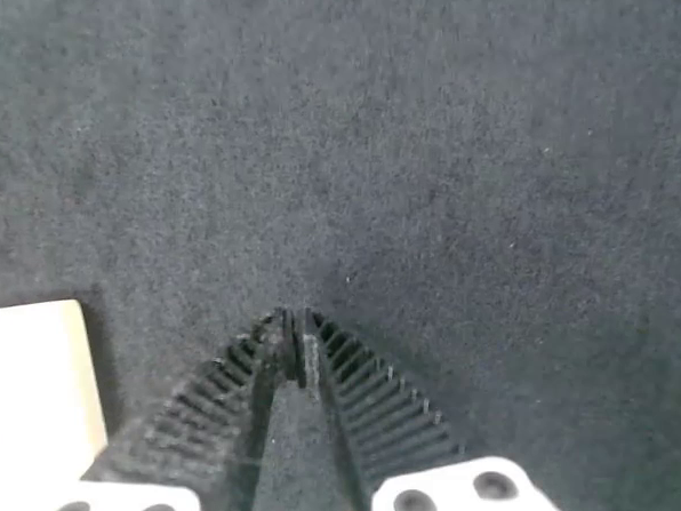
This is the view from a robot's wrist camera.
estimated depth of point (x=570, y=141): 13.2 cm
depth of point (x=582, y=470): 14.1 cm
range to point (x=665, y=289): 13.5 cm
